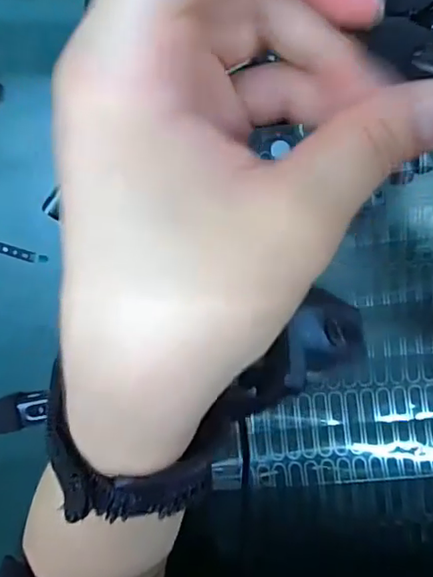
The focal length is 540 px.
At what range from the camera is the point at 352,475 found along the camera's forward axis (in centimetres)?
31.5

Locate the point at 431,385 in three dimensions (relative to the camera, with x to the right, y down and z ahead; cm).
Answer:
(12.2, 5.3, 31.2)

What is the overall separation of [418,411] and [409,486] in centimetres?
4.1

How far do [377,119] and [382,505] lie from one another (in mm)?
267

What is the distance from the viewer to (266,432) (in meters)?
0.32

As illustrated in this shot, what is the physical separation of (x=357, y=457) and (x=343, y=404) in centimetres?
2.9

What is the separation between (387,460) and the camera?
315 mm

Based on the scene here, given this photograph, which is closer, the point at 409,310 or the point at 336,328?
the point at 336,328

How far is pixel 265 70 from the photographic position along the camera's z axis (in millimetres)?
128

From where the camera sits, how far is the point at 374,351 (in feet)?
1.02

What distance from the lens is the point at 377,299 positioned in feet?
0.97

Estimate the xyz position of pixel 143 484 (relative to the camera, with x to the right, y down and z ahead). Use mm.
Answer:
(-18, 49, 145)

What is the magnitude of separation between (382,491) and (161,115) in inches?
11.15

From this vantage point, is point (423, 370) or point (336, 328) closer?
point (336, 328)

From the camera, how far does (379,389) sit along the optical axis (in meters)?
0.32

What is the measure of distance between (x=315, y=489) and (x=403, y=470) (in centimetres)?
5.0

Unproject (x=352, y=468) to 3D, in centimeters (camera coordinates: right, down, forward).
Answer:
(7.6, 9.8, 31.6)

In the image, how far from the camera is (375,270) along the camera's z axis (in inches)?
11.35

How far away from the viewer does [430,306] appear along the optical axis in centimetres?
29.8

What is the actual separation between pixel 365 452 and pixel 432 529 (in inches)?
2.10
